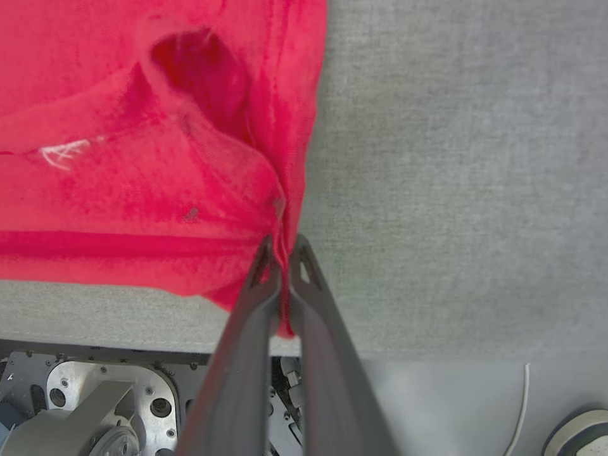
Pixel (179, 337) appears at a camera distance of fourteen centimetres.
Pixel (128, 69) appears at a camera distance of ten centimetres.
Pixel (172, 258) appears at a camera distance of twelve centimetres.
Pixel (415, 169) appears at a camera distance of twelve centimetres.
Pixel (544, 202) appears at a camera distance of twelve centimetres.
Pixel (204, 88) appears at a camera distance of ten centimetres.
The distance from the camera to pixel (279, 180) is eleven centimetres.
